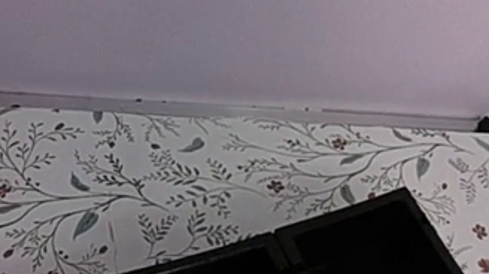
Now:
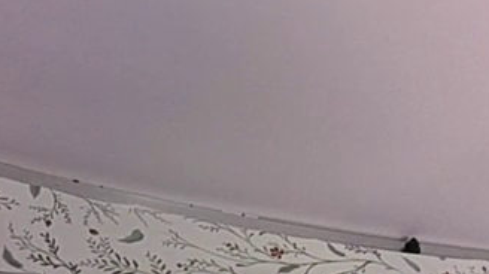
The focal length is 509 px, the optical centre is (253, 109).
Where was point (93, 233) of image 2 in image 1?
[154, 147]
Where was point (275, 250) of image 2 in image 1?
[337, 142]
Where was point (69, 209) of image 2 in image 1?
[131, 128]
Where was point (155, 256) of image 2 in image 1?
[216, 162]
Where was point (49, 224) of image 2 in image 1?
[113, 145]
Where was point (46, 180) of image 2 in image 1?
[110, 104]
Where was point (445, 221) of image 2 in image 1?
out of view
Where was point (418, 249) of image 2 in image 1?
out of view
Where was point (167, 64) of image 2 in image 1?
out of view
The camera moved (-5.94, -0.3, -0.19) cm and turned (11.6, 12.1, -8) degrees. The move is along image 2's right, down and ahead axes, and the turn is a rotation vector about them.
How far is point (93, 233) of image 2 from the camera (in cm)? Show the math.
In image 1: (154, 147)
Lens distortion: too large to triangulate
Estimated depth ≈ 45.1 cm
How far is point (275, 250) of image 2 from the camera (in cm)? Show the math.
In image 1: (337, 142)
Lens distortion: small
With the camera's turn undone = (337, 142) rotated by (-11.6, -12.1, 8) degrees = (217, 252)
Shift in x = 217 - 275 = -58 px
Pixels from centre = 217 - 253 = -36 px
Depth = (focal length * move right - pixels from centre * move ahead) / shift = (509 * (-5.94) - (-36) * (-0.19)) / (-58) = (-3023.46 - 6.84) / (-58) = -3030.3 / (-58) = 52.2 cm
